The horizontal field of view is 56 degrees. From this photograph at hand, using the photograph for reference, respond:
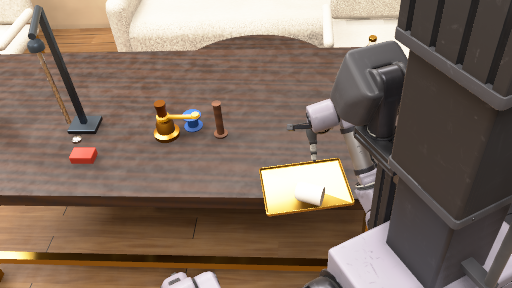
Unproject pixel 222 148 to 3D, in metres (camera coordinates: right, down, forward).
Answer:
(-0.130, 0.017, 1.874)

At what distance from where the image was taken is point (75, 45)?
13.250ft

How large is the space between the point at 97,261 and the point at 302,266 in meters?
0.921

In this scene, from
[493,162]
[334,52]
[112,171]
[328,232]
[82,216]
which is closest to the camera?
[493,162]

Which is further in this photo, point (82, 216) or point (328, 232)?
point (82, 216)

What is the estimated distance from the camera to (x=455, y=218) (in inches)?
22.49

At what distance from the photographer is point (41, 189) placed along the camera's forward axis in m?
1.779

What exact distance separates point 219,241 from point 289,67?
3.119 ft

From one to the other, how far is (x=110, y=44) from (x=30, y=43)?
2.586 meters

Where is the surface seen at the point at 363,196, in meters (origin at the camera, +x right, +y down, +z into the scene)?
(0.276, 0.135, 1.239)

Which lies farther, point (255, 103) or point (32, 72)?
point (32, 72)

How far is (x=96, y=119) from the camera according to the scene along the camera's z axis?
2025 millimetres

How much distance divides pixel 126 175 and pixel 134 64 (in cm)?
75.9

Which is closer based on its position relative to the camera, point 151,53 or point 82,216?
point 151,53

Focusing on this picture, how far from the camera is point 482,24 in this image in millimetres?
420

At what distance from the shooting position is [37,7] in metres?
1.642

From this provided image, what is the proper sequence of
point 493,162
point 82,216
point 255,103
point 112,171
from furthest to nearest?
1. point 82,216
2. point 255,103
3. point 112,171
4. point 493,162

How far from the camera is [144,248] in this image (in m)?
2.479

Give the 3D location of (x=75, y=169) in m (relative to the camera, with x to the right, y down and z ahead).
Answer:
(-0.689, 0.097, 1.844)

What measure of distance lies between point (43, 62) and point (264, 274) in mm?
1374

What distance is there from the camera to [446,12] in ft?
1.488

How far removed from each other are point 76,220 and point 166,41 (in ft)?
4.900

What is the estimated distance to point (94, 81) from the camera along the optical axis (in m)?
2.273
